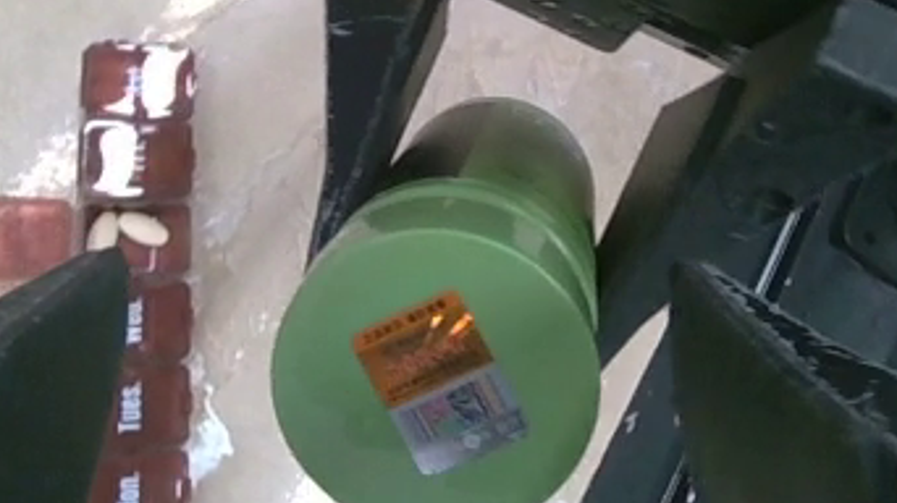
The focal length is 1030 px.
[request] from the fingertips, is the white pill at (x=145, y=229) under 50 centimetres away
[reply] yes
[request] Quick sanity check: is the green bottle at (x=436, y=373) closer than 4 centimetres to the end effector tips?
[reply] yes
